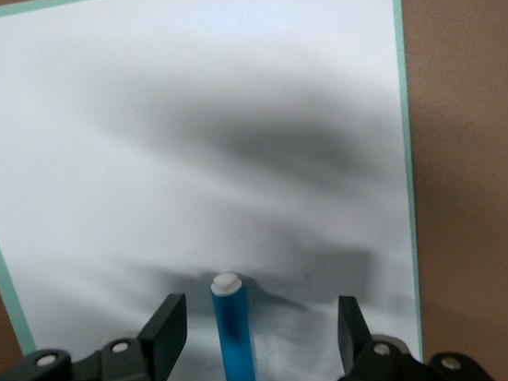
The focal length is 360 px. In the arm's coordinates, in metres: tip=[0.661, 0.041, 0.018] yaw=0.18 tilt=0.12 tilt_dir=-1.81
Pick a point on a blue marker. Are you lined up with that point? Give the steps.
Blue marker: at (234, 338)
Going straight down, the gripper lands at: (268, 289)
Offset right in the image ≈ -0.016 m
Offset up in the image ≈ -0.020 m
Image right, in the arm's axes = (cos(yaw), sin(yaw)) = (cos(0.18), sin(0.18)) = (0.984, 0.179)
Image up, in the arm's axes = (-sin(yaw), cos(yaw)) = (-0.179, 0.984)
Move = offset right × image right + offset up × image up = -0.016 × (0.984, 0.179) + (-0.020) × (-0.179, 0.984) = (-0.012, -0.023) m
Target = tip + move = (0.661, 0.041) + (-0.012, -0.023) = (0.649, 0.018) m
Length of the move = √((-0.012)² + (-0.023)²) = 0.026 m
Lined up (within 0.02 m)? 0.026 ≥ 0.02, so no
